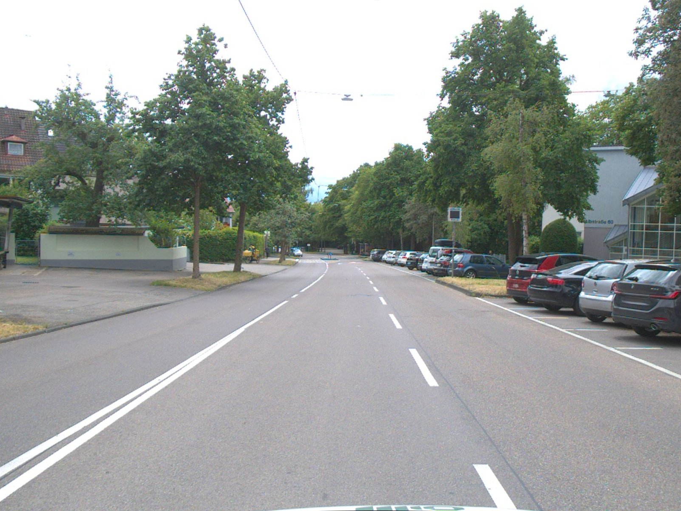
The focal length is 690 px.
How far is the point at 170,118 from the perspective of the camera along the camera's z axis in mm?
27627

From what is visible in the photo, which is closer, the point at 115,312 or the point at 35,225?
the point at 115,312

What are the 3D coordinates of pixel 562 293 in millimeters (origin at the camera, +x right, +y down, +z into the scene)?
(5579, 905, 17006)

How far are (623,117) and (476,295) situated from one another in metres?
13.4

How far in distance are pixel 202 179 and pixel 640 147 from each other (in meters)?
19.6

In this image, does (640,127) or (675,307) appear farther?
(640,127)

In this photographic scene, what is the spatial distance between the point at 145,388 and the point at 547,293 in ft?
39.5

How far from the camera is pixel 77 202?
118ft

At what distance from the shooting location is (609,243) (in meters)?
49.1

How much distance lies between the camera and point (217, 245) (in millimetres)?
63814

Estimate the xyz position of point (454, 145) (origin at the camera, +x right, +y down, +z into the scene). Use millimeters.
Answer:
(6247, -5733, 37300)

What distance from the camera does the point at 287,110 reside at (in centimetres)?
3755

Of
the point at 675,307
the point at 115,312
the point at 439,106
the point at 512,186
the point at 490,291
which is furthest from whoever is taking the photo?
the point at 439,106

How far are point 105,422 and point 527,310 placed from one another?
13.9 meters

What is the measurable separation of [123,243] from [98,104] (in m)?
7.21

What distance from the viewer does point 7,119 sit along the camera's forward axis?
62.2 metres

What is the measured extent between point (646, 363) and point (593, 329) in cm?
428

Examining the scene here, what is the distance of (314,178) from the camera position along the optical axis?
3725 cm

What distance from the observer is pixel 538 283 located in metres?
17.9

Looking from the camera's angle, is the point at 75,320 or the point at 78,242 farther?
the point at 78,242

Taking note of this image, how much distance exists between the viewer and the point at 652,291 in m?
11.8

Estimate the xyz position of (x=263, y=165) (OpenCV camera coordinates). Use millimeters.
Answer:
(-3121, -3468, 27954)

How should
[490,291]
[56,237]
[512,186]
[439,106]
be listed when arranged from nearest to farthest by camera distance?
1. [490,291]
2. [512,186]
3. [56,237]
4. [439,106]
